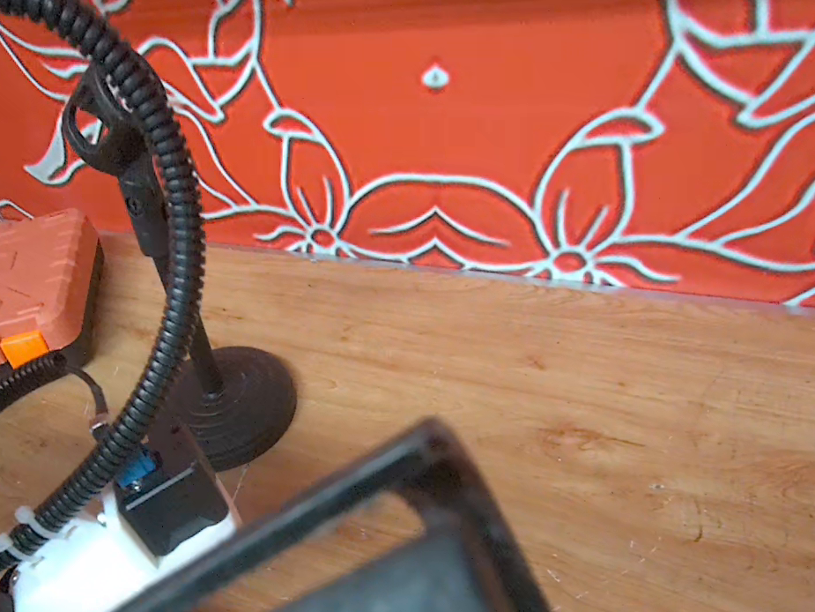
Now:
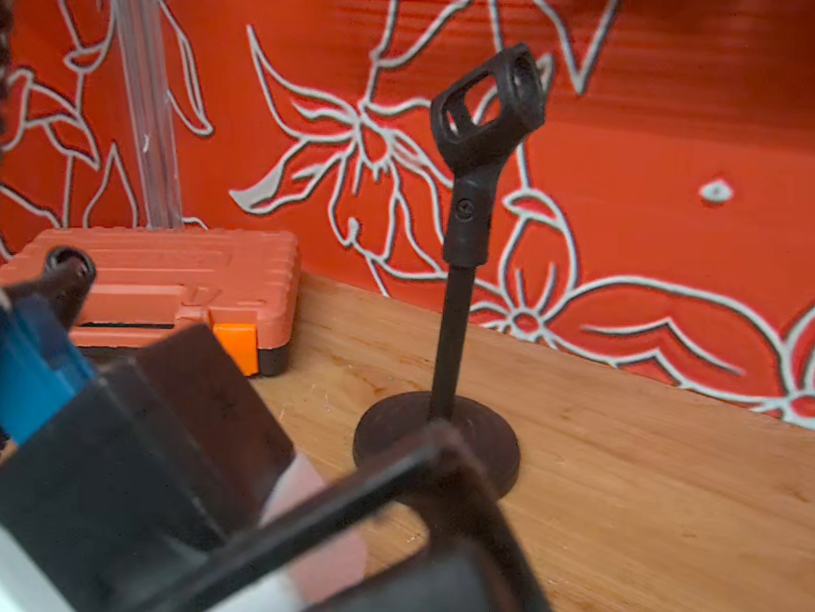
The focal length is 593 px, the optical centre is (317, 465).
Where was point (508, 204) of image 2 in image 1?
[268, 126]
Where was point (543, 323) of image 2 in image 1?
[336, 235]
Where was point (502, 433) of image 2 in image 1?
[277, 375]
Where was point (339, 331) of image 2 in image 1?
[144, 298]
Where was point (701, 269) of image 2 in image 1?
[447, 155]
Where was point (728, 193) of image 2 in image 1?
[445, 77]
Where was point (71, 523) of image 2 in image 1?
moved
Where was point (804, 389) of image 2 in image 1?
[560, 247]
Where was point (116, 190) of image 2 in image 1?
out of view
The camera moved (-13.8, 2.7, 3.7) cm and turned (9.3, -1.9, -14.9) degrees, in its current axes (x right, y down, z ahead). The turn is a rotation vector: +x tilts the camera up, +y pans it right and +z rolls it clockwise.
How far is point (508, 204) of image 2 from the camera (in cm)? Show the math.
Match in image 1: (268, 126)
Lens distortion: small, but non-square pixels can throw off triangulation
Depth by eye ≈ 54.5 cm
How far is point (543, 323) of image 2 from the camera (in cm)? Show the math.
Match in image 1: (336, 235)
Lens distortion: small, but non-square pixels can throw off triangulation
Depth by eye ≈ 57.2 cm
